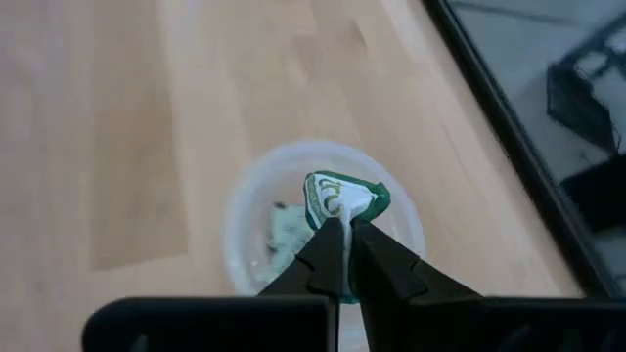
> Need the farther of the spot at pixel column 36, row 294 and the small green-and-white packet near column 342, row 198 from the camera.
spot at pixel column 36, row 294
